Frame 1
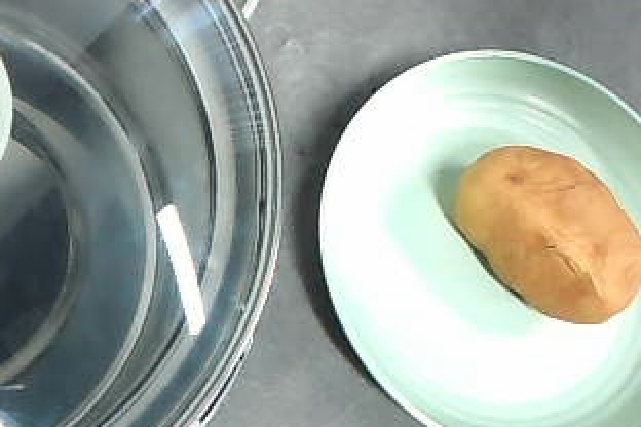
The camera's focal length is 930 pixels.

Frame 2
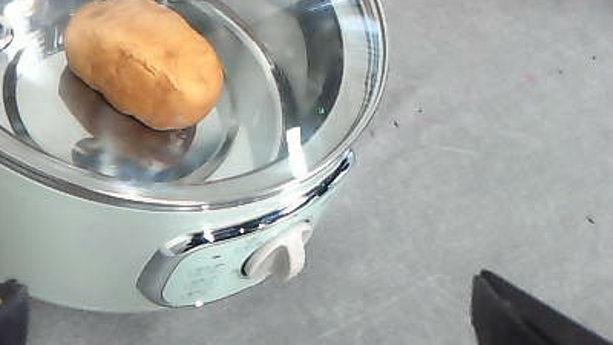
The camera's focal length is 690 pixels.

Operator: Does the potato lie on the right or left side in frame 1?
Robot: Right.
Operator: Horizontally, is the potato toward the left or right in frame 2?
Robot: Left.
